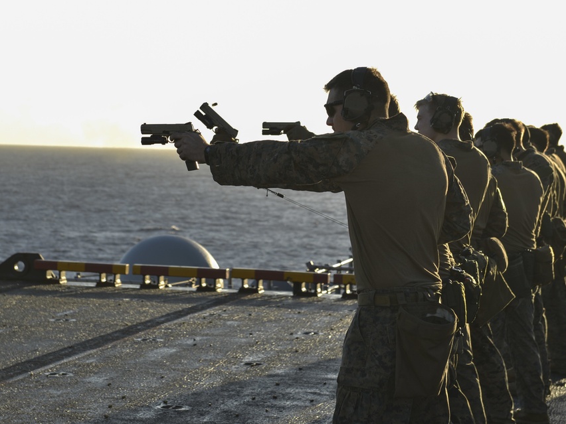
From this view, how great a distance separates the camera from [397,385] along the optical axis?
4.39 meters

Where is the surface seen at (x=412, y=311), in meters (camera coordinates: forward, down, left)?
(4.52, 0.49, -0.64)

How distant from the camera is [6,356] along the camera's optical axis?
9.82 meters

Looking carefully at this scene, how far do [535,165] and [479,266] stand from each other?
330 cm

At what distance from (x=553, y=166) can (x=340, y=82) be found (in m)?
5.79

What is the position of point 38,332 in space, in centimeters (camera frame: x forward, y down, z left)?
(1115, 147, 299)

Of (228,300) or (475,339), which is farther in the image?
(228,300)

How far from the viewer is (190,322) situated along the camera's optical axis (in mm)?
12103

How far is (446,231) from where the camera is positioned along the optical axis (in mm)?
5067

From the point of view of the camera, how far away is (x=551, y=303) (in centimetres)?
1021

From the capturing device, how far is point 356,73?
462 cm

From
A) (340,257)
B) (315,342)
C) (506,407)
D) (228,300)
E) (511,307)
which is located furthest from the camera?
(340,257)

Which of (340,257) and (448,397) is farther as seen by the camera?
(340,257)

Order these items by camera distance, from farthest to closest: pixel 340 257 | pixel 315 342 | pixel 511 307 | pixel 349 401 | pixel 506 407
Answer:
pixel 340 257
pixel 315 342
pixel 511 307
pixel 506 407
pixel 349 401

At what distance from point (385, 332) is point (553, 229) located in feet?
19.0

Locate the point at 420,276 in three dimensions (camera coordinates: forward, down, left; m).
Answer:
(4.59, 0.32, -0.69)

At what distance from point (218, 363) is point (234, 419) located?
2141mm

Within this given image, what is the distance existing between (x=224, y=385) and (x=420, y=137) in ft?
15.4

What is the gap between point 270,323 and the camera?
12124mm

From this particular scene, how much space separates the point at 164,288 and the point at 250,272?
5.32ft

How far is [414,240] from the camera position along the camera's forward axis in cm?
453

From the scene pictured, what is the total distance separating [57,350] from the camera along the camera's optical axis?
10.2 m
